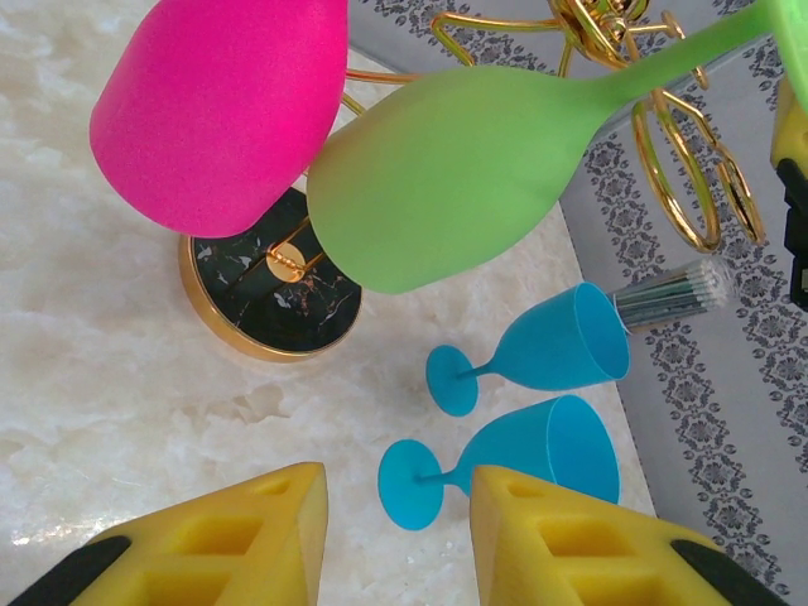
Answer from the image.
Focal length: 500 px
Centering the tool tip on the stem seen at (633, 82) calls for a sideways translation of 6.6 centimeters right.
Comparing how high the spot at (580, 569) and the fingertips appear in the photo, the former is lower.
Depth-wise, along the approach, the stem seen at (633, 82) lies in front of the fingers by 8.6 centimeters.
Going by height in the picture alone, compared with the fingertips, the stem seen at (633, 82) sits higher.
